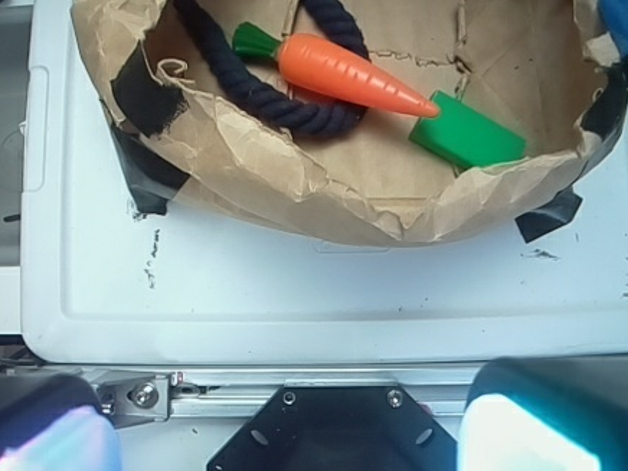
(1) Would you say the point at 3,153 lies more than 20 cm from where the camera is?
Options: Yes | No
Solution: Yes
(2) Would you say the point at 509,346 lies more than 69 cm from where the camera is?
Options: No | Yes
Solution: No
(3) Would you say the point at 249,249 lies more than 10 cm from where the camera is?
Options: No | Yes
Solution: Yes
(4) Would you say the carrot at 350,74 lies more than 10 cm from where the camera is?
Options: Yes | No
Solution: Yes
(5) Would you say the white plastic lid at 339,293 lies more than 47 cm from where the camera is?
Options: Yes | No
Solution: No
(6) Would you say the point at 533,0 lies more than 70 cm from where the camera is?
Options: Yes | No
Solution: No
